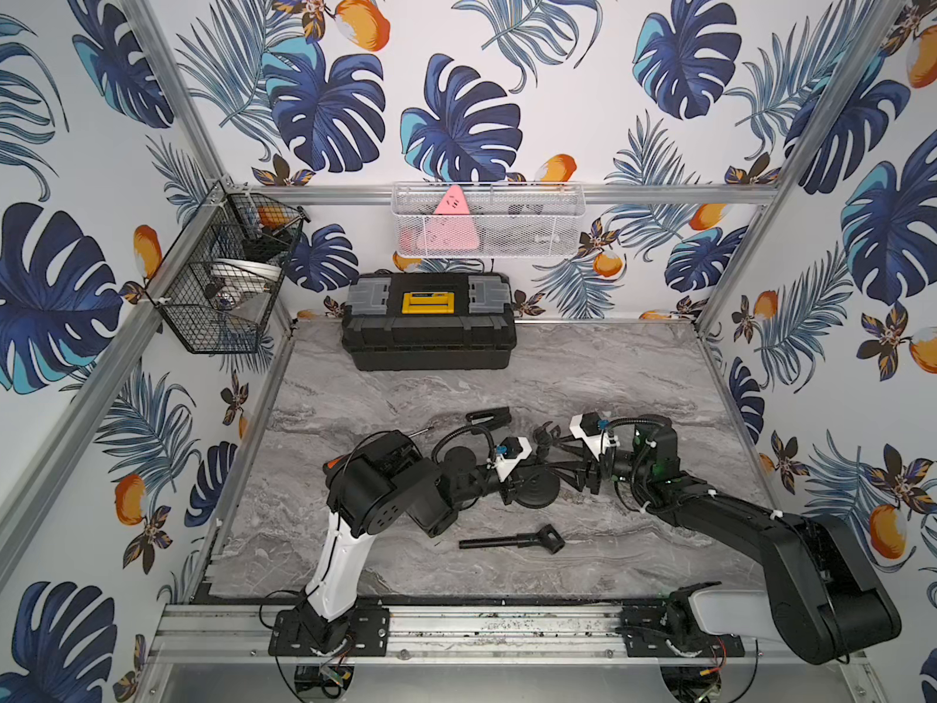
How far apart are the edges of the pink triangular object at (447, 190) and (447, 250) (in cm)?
12.2
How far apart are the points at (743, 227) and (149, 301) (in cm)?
123.1
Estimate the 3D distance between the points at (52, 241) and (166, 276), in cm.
19.5
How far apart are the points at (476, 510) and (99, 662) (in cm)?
62.6
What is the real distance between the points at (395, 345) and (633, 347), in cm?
63.7
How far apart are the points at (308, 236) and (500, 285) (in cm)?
47.9
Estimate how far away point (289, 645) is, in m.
0.744
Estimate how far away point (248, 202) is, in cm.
94.3
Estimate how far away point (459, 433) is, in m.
0.688
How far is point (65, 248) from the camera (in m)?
0.585
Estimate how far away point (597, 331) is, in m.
1.230
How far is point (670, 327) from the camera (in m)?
1.231
